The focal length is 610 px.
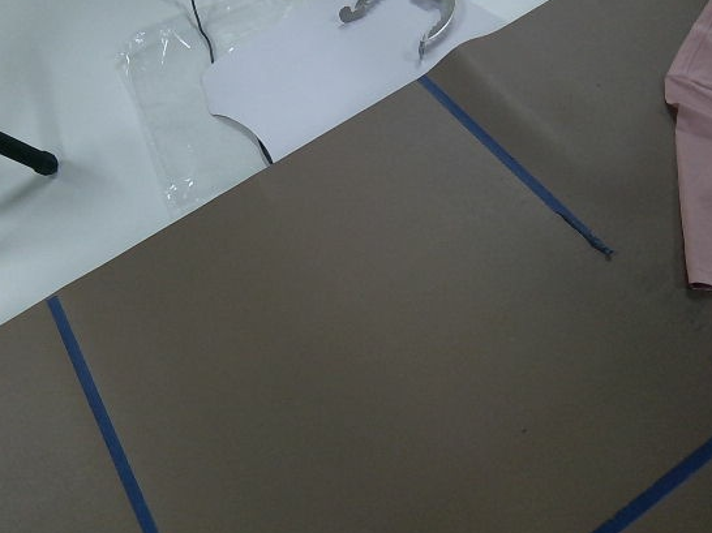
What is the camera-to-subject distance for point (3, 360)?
1.677 ft

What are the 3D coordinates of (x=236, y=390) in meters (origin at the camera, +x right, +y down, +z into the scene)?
(-0.094, 0.097, 0.476)

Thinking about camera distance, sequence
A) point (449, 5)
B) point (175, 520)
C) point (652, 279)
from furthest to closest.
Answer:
point (449, 5) > point (652, 279) > point (175, 520)

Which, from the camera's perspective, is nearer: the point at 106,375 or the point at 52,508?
the point at 52,508

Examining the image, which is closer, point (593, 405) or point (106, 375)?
point (593, 405)

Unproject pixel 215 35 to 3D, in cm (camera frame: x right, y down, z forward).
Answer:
(-18.9, -31.1, 81.1)

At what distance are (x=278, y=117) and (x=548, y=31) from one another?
1.035 feet

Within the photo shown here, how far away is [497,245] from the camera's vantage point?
507 millimetres

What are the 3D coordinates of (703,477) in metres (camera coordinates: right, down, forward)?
(0.233, 0.142, 0.410)

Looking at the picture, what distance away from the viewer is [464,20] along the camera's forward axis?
76.6 centimetres

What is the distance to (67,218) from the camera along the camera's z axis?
69.8 cm

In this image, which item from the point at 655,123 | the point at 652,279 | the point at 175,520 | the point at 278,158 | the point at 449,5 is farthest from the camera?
the point at 449,5

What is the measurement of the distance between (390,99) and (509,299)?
0.235m

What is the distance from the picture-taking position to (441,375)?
0.463m

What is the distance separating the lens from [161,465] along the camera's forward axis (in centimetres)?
45.6

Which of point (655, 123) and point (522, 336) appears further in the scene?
point (655, 123)

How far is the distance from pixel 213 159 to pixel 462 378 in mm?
413

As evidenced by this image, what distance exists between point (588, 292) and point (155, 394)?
0.352 meters

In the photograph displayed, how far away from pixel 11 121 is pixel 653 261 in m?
0.772

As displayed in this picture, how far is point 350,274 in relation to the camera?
1.678 feet

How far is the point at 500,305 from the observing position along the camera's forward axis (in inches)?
19.03

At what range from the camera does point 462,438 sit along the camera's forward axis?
44.0cm

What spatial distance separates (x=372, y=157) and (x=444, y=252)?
0.393ft
